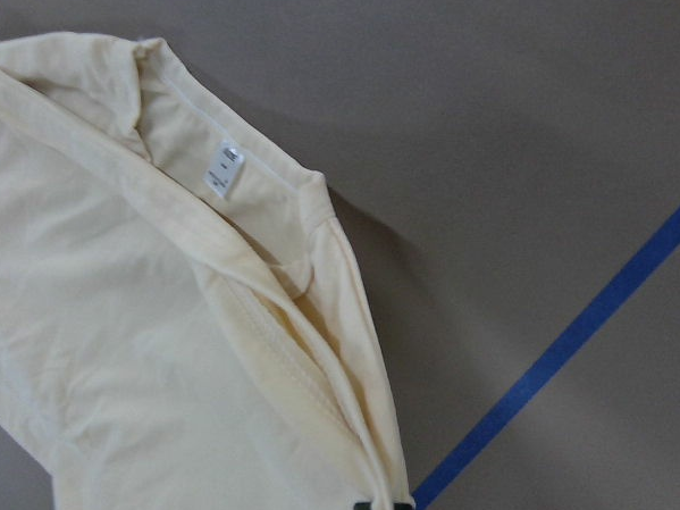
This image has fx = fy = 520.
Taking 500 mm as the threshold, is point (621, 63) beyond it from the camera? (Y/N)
N.

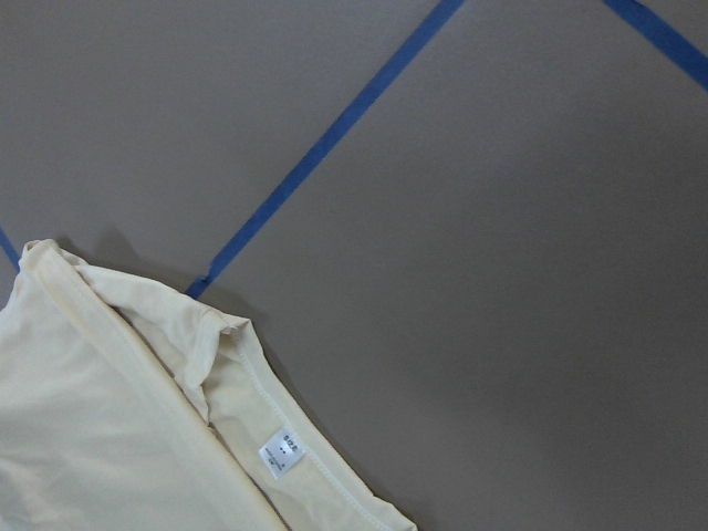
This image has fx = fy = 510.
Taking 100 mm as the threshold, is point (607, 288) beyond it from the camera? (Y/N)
Y.

